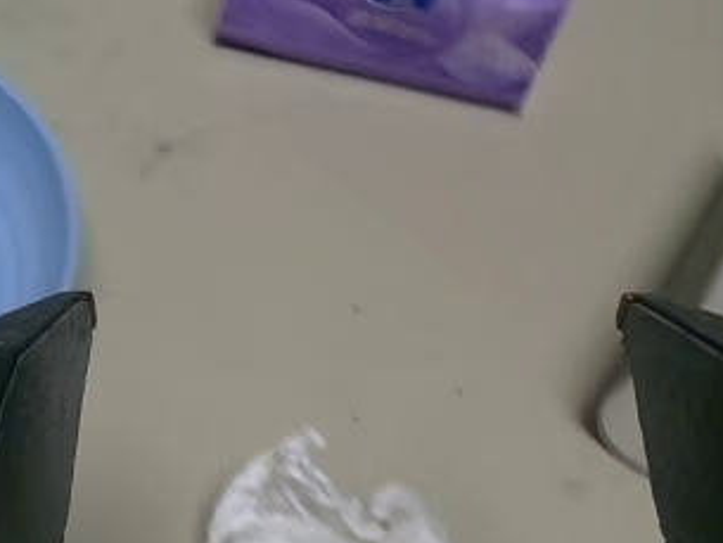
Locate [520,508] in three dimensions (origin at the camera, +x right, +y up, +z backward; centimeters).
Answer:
(4.1, -6.2, -24.8)

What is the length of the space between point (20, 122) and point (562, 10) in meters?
0.184

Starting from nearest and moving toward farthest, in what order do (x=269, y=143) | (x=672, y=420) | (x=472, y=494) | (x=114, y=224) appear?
(x=672, y=420), (x=472, y=494), (x=114, y=224), (x=269, y=143)

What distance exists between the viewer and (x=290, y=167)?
0.312m

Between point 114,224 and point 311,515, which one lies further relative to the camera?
point 114,224

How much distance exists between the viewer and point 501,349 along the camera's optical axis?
11.09 inches

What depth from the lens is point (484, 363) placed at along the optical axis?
0.277m

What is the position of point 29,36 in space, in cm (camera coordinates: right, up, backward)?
(-11.9, 8.5, -32.6)

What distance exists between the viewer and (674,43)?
41.4 cm

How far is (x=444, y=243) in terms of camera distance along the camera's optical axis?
306 millimetres

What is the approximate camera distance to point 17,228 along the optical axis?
0.239m

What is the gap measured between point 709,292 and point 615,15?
16.7cm

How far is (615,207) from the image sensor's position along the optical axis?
0.336 meters

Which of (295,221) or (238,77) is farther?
(238,77)

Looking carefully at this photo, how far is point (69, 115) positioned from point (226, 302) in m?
0.092

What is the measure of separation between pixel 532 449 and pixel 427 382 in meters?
0.034

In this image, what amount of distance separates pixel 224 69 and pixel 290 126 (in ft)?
0.118

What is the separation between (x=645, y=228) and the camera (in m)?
0.332

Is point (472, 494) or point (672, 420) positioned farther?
point (472, 494)

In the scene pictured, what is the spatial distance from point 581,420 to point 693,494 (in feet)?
0.555

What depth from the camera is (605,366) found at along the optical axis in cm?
28.7

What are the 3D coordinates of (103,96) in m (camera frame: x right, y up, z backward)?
(-0.089, 0.061, -0.315)

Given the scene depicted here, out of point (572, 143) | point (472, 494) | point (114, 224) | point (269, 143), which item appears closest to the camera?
point (472, 494)
